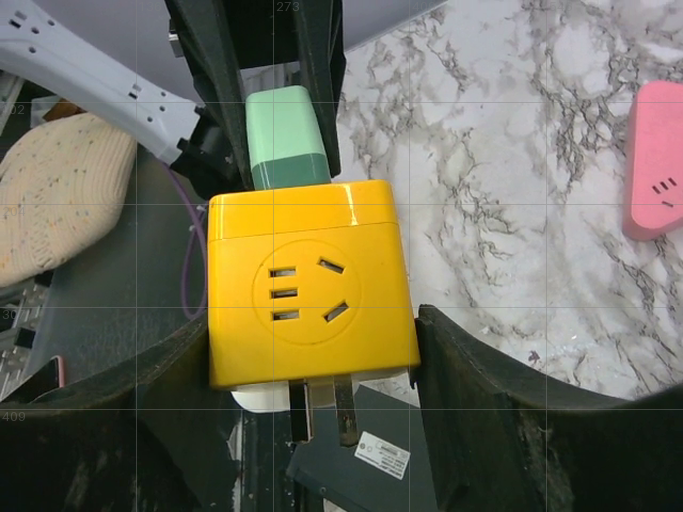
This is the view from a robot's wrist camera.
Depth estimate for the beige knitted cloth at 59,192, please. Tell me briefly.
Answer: Depth: 71.1 cm.
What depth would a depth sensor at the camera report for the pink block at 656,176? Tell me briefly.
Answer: Somewhere near 33.3 cm.
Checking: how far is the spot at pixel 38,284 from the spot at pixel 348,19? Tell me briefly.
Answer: Around 70.8 cm, point to point.
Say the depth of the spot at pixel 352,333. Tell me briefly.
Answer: 11.3 cm, roughly.
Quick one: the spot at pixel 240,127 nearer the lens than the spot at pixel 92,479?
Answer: No
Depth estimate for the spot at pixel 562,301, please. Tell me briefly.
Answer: 35.8 cm or so.
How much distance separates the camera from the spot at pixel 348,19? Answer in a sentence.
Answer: It's roughly 67.0 cm from the lens.
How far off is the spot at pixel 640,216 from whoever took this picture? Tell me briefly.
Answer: Maybe 32.9 cm.
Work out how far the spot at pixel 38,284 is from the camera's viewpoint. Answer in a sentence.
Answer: It's 74.3 cm away.
